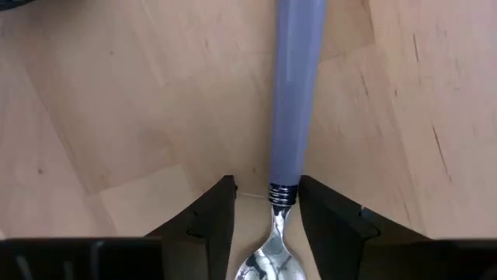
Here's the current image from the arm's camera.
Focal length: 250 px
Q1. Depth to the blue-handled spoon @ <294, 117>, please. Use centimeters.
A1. 9.2 centimeters

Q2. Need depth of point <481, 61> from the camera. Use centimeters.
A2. 9.5 centimeters

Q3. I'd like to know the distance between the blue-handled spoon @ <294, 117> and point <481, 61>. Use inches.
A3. 3.0 inches

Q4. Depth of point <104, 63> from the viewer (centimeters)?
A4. 10.0 centimeters

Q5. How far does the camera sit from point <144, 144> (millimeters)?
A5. 105 millimeters

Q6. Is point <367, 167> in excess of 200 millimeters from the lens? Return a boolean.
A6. false

